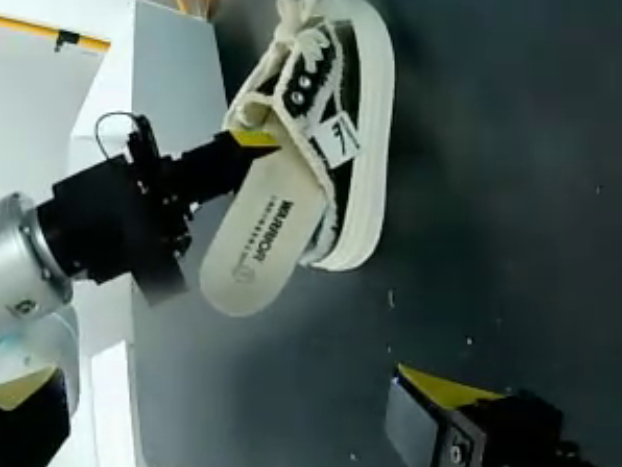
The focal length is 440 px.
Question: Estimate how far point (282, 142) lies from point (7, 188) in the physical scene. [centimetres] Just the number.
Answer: 154.4

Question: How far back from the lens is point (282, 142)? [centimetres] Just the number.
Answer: 34.7

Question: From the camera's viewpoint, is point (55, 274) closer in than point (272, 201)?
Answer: yep

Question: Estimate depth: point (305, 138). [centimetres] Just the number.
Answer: 31.8

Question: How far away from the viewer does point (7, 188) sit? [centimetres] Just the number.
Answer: 139.5

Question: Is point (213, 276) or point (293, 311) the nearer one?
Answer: point (213, 276)

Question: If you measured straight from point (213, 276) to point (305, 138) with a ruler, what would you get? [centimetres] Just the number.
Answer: 12.1

